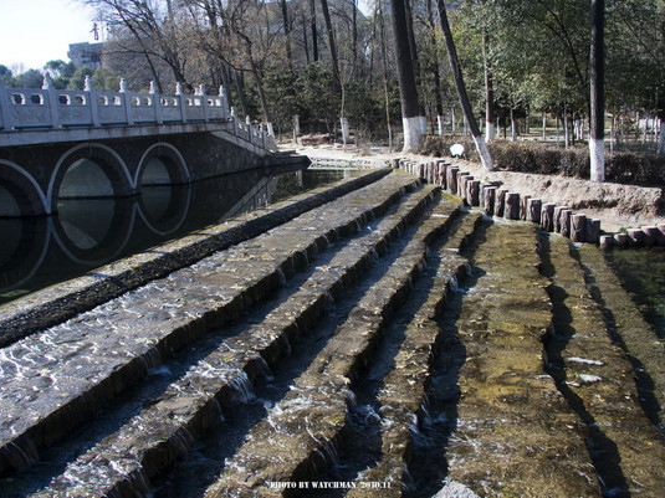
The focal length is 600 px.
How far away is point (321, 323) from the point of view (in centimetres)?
764

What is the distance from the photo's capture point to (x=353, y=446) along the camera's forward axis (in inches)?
209

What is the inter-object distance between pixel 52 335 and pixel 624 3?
1777 cm

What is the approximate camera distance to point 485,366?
6.90 metres

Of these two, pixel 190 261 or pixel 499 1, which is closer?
pixel 190 261

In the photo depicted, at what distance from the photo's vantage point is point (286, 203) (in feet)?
44.2

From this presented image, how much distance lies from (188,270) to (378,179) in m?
10.6

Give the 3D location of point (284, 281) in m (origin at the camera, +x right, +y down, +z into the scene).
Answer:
(-0.70, 0.47, 8.68)

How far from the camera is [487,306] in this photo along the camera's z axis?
8.73 meters

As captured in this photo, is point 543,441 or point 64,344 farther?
point 64,344

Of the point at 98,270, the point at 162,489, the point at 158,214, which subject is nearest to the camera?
the point at 162,489

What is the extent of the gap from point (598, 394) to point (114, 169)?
18434mm

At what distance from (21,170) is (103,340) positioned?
12.6 metres

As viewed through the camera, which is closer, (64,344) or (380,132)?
(64,344)

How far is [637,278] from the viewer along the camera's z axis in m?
10.9

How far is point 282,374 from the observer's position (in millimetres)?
6343

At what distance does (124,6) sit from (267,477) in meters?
34.8

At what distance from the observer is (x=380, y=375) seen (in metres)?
6.51

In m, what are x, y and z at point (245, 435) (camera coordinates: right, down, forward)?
(-0.76, 1.62, 5.19)

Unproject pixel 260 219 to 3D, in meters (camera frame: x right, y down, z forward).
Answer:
(-1.42, -0.58, 11.73)

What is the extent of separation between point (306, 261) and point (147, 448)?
5148mm

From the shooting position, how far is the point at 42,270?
41.2ft

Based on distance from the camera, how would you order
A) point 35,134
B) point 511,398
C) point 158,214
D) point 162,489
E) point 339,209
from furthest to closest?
point 158,214, point 35,134, point 339,209, point 511,398, point 162,489
